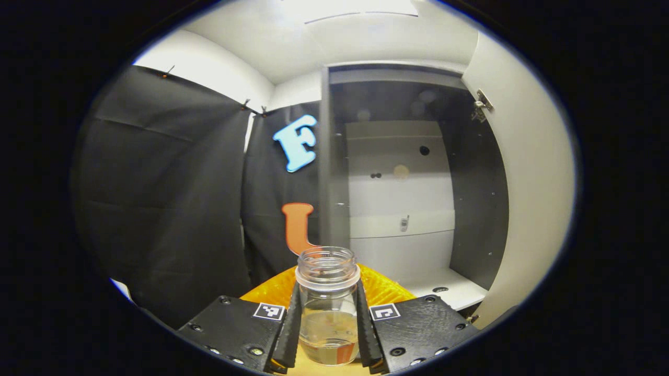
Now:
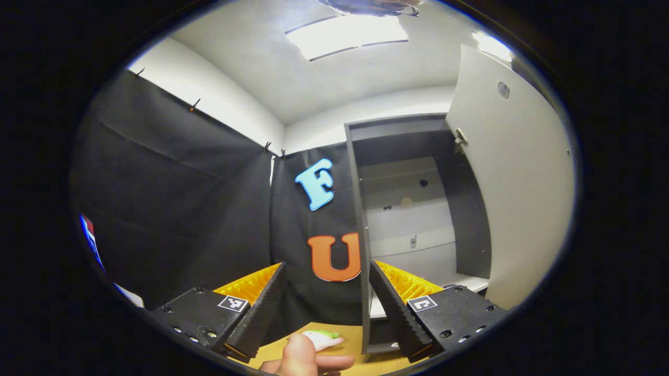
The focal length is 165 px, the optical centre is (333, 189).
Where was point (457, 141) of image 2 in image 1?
[477, 104]
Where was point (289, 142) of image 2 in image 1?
[274, 100]
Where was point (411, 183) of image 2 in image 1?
[409, 149]
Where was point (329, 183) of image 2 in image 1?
[311, 141]
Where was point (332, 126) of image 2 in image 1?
hidden
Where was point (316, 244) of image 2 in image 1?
[291, 212]
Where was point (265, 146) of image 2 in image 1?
[244, 103]
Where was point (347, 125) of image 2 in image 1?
[326, 67]
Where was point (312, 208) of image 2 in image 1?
[290, 169]
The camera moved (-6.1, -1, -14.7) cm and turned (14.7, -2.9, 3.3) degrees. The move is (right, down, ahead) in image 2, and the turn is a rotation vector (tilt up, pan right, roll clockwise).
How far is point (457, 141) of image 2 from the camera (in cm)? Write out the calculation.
In image 1: (477, 104)
Lens distortion: too large to triangulate
Estimated depth ≈ 40.7 cm
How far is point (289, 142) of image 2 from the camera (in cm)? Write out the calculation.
In image 1: (274, 100)
Lens distortion: too large to triangulate
Estimated depth ≈ 202.8 cm
